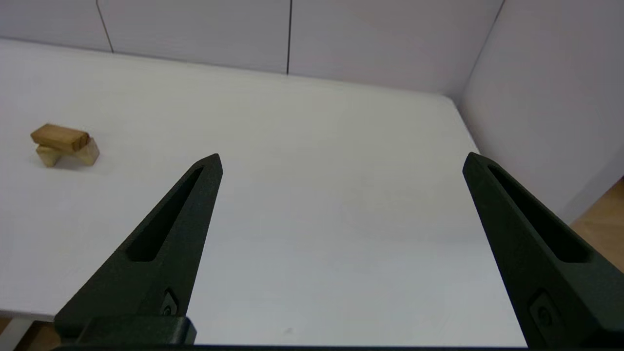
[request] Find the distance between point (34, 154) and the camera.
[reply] 415 millimeters.
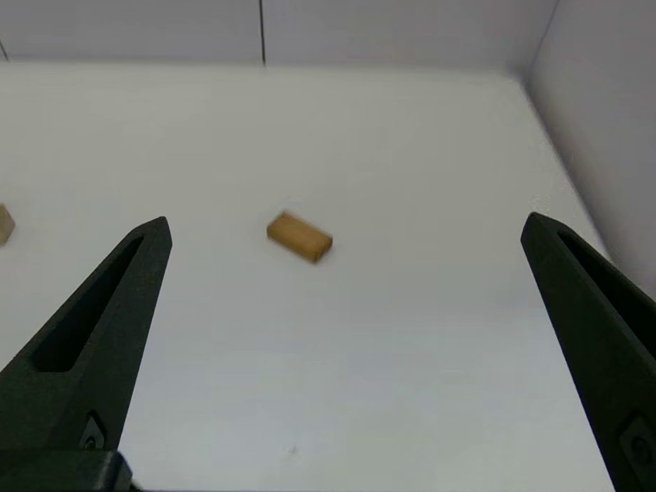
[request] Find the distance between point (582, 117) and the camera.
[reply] 514 millimeters.
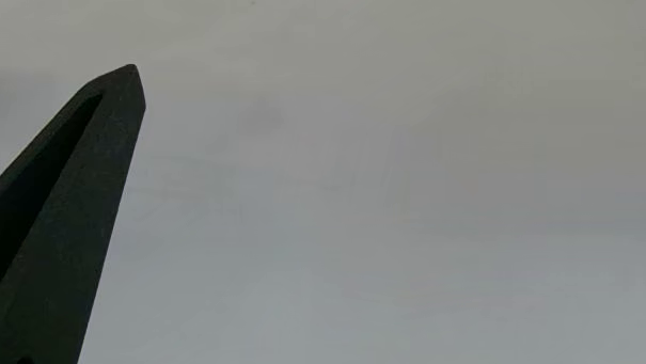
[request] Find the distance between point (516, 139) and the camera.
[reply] 402 millimeters.
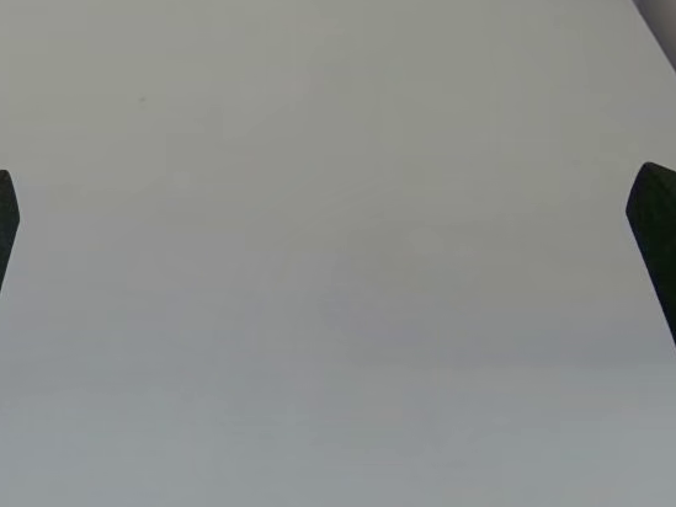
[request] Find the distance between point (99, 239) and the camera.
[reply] 399 millimeters.
